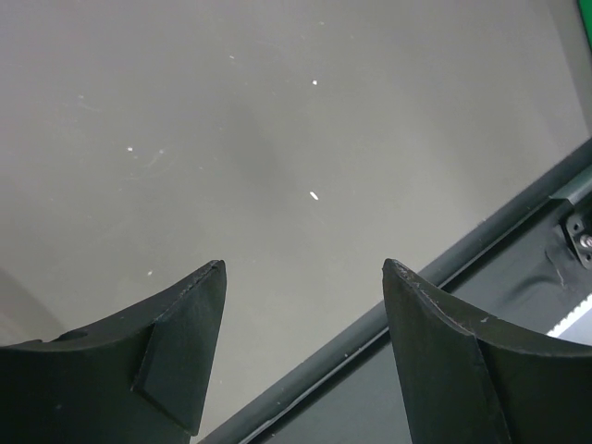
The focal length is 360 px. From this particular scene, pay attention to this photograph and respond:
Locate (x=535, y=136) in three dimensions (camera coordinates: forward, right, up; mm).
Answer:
(352, 231, 85)

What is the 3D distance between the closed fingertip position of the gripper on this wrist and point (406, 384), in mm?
58

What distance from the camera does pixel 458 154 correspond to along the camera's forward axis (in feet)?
1.085

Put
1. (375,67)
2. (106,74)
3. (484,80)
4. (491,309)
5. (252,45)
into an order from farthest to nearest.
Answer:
(491,309)
(484,80)
(375,67)
(252,45)
(106,74)

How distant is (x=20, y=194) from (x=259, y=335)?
0.664 feet

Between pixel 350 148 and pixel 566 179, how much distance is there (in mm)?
252

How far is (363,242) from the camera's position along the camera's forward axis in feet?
1.044

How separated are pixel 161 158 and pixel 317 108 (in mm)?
126

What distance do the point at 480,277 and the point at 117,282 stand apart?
0.328 meters

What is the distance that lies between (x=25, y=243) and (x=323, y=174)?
0.222m

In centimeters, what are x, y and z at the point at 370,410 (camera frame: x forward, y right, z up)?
(34.3, 6.7, -17.9)

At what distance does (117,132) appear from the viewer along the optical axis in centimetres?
25.3

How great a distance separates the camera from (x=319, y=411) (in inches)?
12.99

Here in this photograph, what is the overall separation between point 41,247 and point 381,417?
32.7cm

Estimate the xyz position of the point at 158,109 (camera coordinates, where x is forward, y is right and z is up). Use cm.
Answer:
(25.8, -10.2, 8.1)

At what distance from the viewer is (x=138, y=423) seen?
0.247 ft

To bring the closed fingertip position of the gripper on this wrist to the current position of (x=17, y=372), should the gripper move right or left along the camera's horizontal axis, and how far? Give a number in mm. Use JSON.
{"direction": "left", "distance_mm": 38}

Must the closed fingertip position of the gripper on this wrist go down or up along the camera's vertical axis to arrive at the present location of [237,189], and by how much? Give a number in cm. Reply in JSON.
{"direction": "up", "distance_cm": 4.5}

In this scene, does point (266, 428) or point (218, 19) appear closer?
point (218, 19)

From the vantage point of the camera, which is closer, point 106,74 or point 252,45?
point 106,74

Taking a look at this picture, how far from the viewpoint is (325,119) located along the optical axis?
0.292 metres

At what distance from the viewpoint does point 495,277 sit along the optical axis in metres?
0.361

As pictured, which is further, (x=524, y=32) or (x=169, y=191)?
(x=524, y=32)

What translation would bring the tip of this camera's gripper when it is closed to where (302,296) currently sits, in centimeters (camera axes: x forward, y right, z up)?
(16.1, 0.0, -4.4)

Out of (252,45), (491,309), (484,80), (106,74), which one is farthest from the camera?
(491,309)

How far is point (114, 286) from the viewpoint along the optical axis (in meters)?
0.268

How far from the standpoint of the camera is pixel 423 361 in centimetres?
9.9
